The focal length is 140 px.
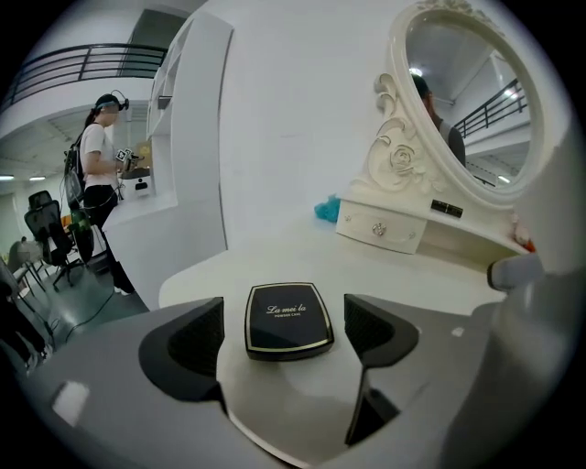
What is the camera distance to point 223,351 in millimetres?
86

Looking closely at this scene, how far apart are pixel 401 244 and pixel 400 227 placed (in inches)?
1.36

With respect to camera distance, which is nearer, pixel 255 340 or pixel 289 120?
pixel 255 340

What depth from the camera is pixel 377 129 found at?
273 mm

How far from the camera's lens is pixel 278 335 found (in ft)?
0.28

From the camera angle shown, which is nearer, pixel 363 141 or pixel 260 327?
pixel 260 327

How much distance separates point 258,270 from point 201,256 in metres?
0.73

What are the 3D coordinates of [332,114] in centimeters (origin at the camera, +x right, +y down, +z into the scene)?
(13.0, -35.2, 32.6)

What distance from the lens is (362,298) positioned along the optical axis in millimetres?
84

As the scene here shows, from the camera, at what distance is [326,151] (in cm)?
38.1

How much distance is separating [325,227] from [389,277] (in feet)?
0.63

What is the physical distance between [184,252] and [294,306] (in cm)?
77.9

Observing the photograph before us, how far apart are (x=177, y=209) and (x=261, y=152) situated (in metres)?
0.48

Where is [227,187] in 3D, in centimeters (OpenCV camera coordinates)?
(-33.6, -25.1, 69.8)

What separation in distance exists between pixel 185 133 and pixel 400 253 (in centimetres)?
90.7

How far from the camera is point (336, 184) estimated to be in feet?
1.29

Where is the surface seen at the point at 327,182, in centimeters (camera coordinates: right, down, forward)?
(12.0, -15.9, 41.2)

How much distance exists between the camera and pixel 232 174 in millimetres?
645

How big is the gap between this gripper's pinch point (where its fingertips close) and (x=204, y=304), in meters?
0.07

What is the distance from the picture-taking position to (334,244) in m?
0.26

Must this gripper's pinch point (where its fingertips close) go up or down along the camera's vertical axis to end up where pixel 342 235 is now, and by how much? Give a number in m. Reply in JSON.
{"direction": "up", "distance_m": 0.047}

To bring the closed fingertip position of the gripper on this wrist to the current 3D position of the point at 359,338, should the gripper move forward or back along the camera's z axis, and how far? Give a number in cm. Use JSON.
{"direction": "back", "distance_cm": 3.8}

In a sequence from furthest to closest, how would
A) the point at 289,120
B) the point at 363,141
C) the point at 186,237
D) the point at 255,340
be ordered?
the point at 186,237 > the point at 289,120 > the point at 363,141 > the point at 255,340

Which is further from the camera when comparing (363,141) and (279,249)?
(363,141)

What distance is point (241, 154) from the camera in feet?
1.88

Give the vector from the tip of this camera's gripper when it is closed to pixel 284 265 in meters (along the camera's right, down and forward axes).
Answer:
(-0.015, -0.006, 0.089)

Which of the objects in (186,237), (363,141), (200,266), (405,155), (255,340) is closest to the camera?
(255,340)
